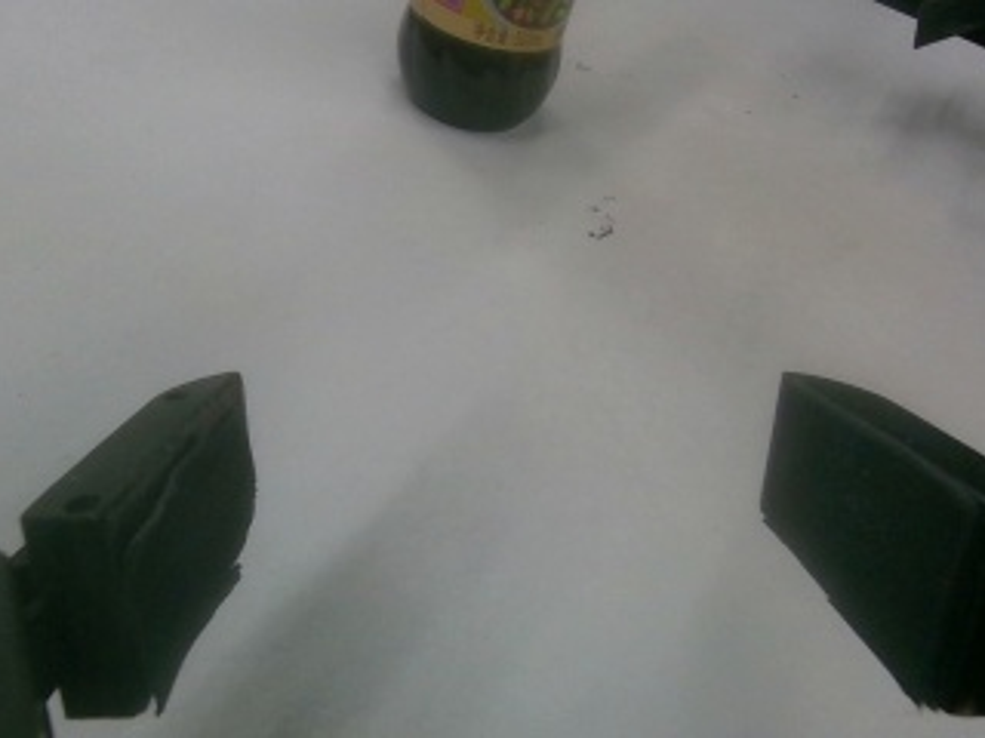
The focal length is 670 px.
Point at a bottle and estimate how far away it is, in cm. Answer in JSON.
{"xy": [478, 44], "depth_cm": 24.0}
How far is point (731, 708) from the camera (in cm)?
14.7
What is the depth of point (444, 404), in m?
0.18
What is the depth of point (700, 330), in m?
0.22
